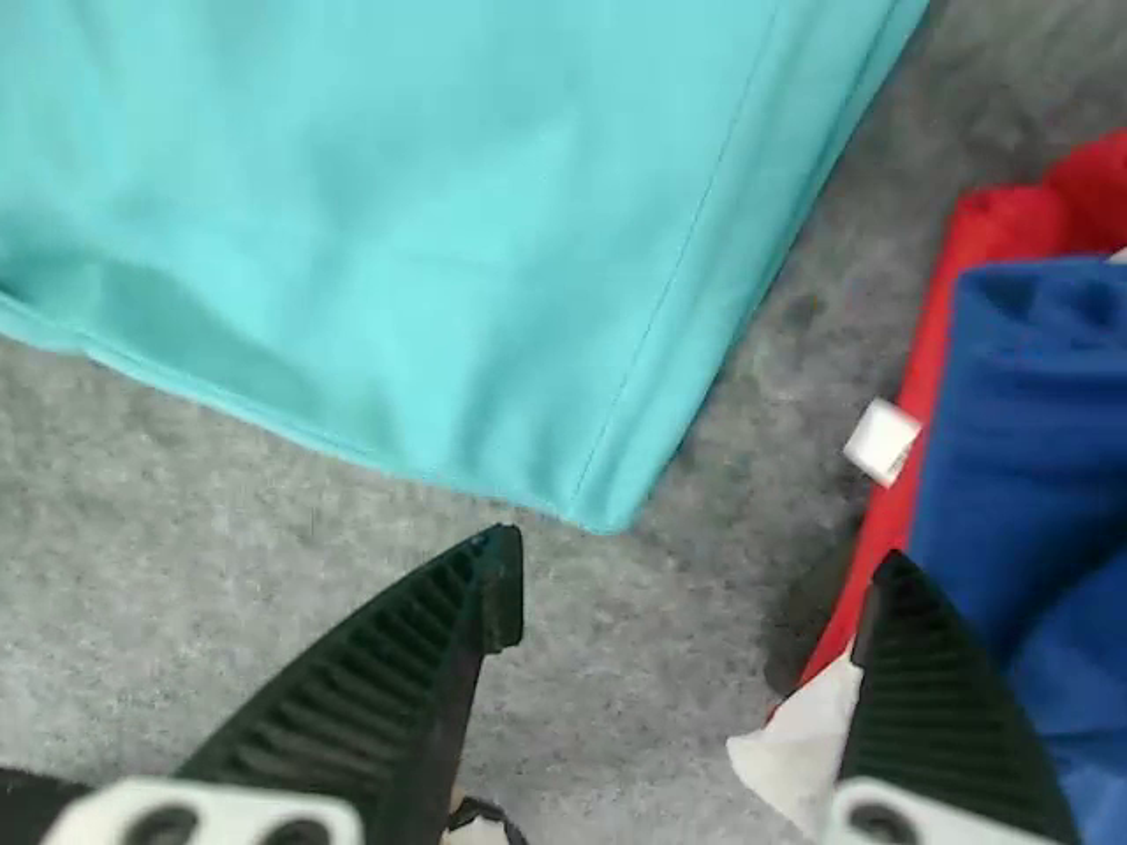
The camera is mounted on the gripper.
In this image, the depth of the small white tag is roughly 18.2 centimetres.
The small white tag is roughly 1.3 centimetres across.
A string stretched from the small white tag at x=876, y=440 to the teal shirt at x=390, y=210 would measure 11.9 centimetres.
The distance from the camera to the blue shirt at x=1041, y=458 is 11.0 centimetres.
